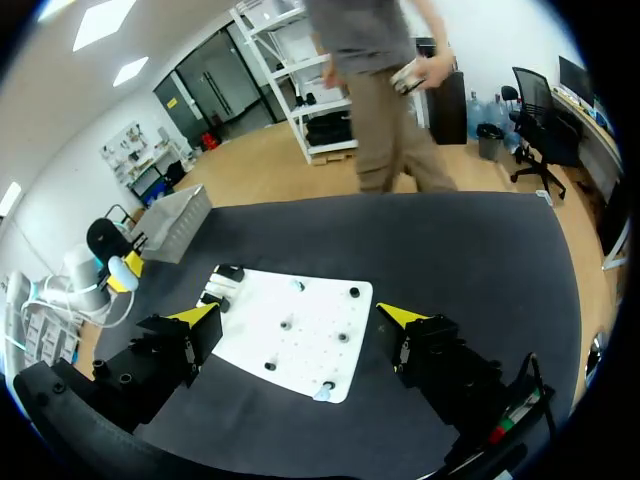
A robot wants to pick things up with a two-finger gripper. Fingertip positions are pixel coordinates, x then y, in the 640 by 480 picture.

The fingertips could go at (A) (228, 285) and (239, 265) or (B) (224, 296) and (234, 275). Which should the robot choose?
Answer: A

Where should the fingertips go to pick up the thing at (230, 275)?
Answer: [[227, 288], [237, 262]]

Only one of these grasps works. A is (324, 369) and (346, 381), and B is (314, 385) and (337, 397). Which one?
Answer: B

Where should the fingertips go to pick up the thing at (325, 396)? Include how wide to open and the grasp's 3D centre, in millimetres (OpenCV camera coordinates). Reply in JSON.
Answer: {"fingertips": [[314, 383], [338, 399]], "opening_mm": 35, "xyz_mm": [22, 178, 189]}

